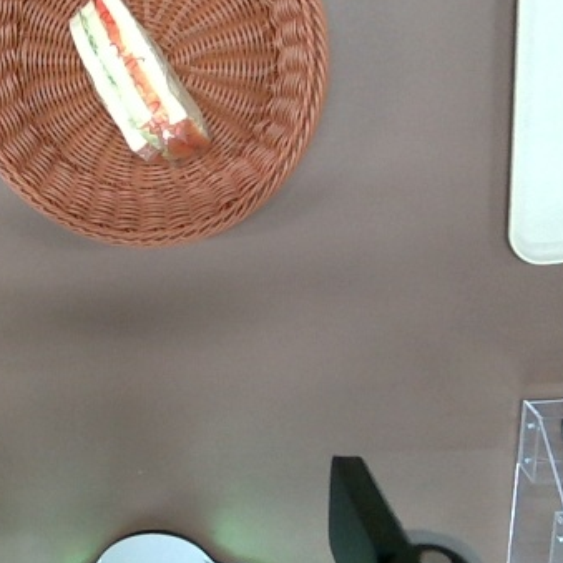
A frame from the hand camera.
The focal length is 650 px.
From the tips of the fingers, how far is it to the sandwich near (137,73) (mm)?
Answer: Approx. 355mm.
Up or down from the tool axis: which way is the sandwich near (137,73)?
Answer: Up.
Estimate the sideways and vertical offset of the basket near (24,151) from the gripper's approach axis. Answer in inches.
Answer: 5in left / 3in up.
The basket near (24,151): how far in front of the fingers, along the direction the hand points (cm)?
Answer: Approx. 41cm.
